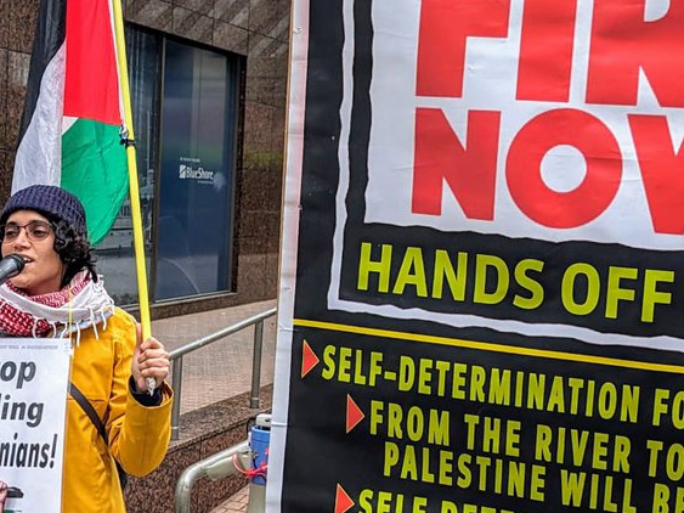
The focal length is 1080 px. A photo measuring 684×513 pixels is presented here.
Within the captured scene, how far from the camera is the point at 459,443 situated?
6.59 feet

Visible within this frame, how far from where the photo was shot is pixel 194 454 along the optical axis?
20.5 ft

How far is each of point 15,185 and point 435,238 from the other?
2.24 meters

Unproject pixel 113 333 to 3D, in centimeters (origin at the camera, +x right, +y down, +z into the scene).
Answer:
(-60, 20, 285)

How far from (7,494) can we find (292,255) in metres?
1.07

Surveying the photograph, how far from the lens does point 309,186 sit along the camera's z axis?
207 centimetres

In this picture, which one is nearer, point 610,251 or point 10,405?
point 610,251

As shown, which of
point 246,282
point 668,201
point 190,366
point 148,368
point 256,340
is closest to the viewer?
point 668,201

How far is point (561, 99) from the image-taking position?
1.94 meters

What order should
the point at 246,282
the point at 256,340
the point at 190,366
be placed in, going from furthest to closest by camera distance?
the point at 246,282 → the point at 190,366 → the point at 256,340

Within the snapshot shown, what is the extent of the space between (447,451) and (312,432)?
263 millimetres

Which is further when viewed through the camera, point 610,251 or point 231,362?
point 231,362

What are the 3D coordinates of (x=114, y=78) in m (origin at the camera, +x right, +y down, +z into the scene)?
(-0.69, -0.54, 3.24)

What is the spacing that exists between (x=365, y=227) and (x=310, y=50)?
1.17 feet

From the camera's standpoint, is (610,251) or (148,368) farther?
(148,368)

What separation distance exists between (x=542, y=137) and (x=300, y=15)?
52 cm

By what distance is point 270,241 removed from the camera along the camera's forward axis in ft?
50.8

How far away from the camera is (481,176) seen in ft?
6.50

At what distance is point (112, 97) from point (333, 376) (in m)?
1.59

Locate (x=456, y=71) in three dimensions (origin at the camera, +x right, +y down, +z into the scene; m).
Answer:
(0.21, -0.34, 1.99)

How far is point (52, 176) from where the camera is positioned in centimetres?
362

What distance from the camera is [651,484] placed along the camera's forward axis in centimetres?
192

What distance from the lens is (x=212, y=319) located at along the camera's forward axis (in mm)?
13254
